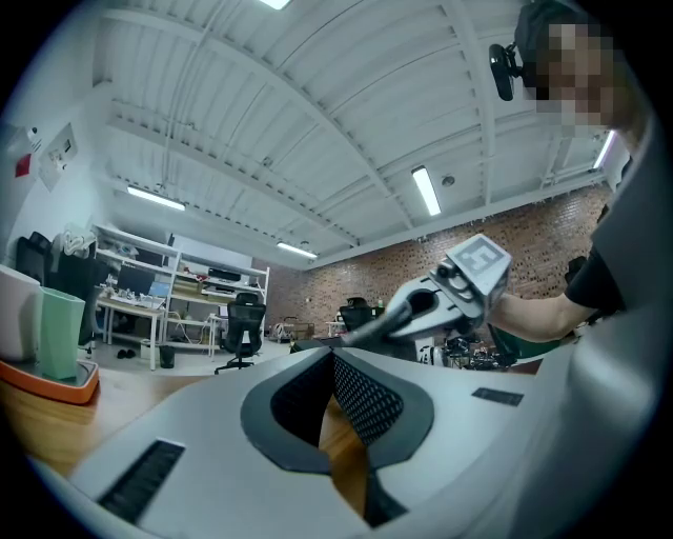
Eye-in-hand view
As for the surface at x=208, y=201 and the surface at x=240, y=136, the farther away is the surface at x=208, y=201.
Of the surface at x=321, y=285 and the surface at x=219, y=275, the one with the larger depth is the surface at x=321, y=285.
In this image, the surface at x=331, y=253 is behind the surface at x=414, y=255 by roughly 1.69 m.
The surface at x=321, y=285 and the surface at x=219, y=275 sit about 2.82 m from each other.
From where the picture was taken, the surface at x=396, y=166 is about 2.07 m away.
